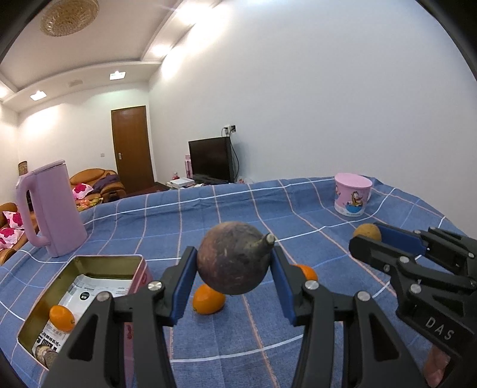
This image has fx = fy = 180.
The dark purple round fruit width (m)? around 0.043 meters
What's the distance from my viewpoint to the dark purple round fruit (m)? around 0.098 meters
